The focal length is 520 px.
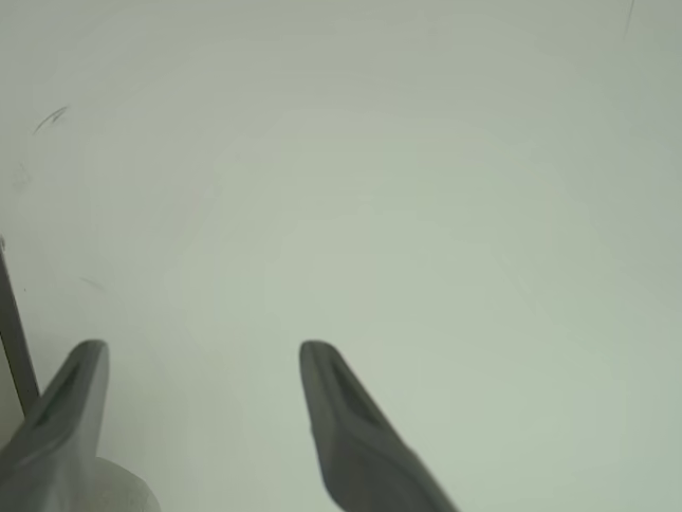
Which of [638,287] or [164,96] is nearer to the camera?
[164,96]

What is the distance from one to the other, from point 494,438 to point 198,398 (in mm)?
559

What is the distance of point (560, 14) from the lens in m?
0.73

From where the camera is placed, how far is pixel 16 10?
628 millimetres

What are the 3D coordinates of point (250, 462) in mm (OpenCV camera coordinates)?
(-179, 425, 1011)

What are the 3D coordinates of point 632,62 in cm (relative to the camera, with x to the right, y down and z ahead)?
(35.4, -23.6, 75.5)

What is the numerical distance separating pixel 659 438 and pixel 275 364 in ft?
2.31

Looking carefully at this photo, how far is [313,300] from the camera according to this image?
0.86 m

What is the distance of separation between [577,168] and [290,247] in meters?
0.41

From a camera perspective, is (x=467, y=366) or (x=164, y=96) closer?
(x=164, y=96)

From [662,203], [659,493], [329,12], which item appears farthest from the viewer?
[659,493]

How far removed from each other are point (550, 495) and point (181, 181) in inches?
37.19

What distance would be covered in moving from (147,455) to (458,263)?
71.2cm

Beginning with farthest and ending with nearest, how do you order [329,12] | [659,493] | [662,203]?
[659,493], [662,203], [329,12]

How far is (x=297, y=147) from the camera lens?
2.488 feet

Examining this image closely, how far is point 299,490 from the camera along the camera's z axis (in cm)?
105.6

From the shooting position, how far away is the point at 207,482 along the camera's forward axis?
103.4 cm

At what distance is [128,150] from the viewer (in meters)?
0.73

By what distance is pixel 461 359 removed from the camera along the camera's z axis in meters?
0.93

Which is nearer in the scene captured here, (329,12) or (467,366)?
(329,12)

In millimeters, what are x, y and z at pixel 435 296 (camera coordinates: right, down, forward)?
(145, 67, 874)

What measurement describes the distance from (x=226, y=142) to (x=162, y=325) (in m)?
0.34

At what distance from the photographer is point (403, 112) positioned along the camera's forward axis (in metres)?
0.76
